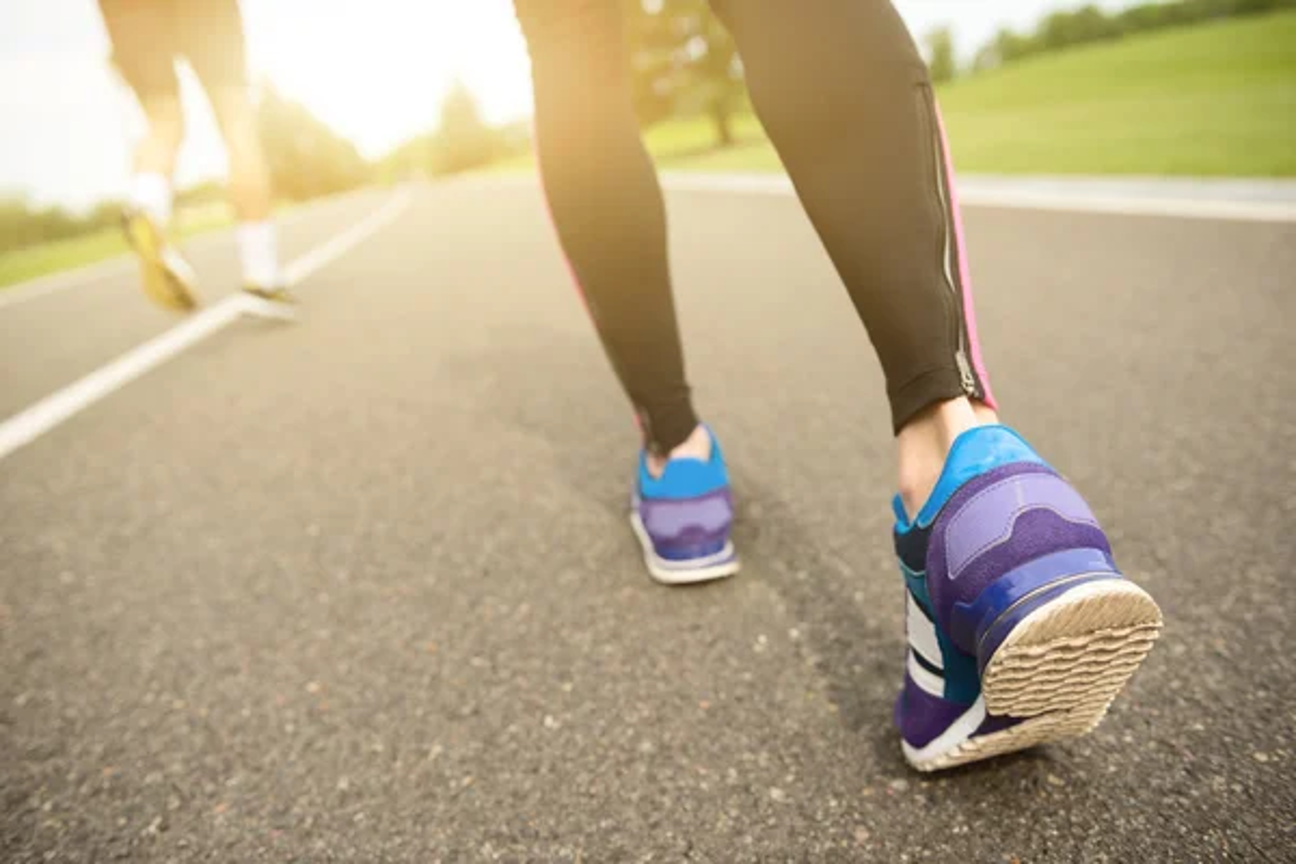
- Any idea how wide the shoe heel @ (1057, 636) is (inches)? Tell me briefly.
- About 2.9 in, judging by the image.
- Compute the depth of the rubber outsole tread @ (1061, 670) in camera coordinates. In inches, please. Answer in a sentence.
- The rubber outsole tread @ (1061, 670) sits about 15.2 in away.
